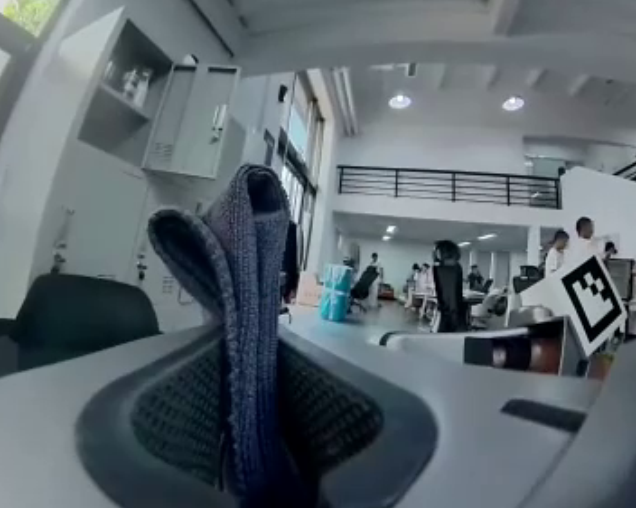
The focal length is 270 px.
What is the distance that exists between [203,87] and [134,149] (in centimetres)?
33.1

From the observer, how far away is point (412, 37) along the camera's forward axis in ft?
4.916

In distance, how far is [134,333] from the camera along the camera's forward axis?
2.067ft

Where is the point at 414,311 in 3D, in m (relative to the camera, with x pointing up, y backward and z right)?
(-1.465, -7.081, 2.409)

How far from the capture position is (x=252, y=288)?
3.58 inches

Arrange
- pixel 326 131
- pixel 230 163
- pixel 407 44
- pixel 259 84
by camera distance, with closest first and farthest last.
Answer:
pixel 230 163 → pixel 407 44 → pixel 259 84 → pixel 326 131

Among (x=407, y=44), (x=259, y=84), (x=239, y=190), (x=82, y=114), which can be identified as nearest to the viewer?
(x=239, y=190)

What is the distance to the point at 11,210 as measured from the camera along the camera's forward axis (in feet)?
1.591

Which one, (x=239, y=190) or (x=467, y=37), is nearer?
(x=239, y=190)

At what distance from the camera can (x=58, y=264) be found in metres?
0.506

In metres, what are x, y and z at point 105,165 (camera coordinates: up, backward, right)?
(0.227, -0.584, -0.582)

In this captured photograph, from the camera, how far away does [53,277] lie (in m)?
0.465

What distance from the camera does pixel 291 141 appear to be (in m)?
4.524

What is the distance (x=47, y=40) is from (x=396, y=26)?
210.3 cm

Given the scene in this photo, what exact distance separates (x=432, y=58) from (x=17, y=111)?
2463mm

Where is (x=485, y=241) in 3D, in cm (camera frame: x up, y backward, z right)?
(20.1, -772.2, 478.3)

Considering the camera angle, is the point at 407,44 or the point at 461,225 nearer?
the point at 407,44

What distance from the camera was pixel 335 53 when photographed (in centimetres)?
168.9

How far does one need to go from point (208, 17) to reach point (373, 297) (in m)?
6.629

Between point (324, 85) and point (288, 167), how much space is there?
2506mm

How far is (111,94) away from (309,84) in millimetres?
5752

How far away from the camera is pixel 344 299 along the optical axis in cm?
499.9

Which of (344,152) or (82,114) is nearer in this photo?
(82,114)
